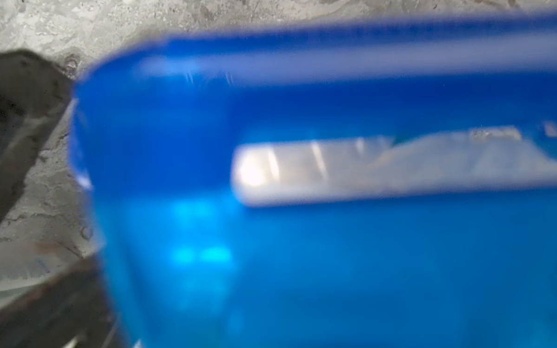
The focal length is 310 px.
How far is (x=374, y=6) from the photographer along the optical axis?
20.5 centimetres

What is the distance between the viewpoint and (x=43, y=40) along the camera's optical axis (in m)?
0.341

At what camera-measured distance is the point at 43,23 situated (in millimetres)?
345

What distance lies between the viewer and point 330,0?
0.718 ft

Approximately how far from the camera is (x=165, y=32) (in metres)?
0.278

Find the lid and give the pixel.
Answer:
[395, 246]

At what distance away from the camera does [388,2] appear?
0.201 metres

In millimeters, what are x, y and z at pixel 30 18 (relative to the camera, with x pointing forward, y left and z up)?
(354, 237, 138)

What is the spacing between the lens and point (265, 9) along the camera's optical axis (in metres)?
0.240

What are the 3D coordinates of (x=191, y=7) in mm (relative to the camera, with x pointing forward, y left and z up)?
(269, 65, 120)

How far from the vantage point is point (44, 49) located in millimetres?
339
